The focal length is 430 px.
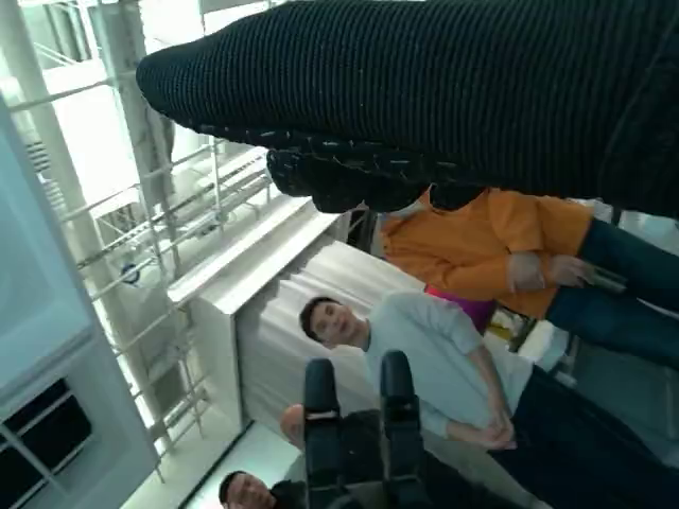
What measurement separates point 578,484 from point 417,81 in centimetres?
139.0

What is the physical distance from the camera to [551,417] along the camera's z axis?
3.786 feet

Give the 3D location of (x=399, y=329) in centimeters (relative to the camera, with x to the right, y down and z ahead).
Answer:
(18.1, 22.6, 126.8)

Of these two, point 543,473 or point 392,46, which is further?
point 543,473

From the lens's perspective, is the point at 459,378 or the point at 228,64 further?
the point at 459,378

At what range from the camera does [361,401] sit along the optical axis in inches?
86.29

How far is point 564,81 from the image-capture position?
6.3 cm

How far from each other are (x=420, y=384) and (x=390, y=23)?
125.8 cm

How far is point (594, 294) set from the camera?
1.095m

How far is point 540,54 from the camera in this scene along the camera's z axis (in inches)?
2.54

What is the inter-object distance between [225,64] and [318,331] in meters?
1.212

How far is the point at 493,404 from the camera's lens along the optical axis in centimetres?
114.6

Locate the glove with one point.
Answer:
[425, 94]

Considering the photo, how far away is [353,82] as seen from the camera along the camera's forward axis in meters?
0.076

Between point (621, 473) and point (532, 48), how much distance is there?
1.347 metres

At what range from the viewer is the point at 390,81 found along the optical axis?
0.242ft

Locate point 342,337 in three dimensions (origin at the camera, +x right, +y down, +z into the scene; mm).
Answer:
(11, 253, 1278)
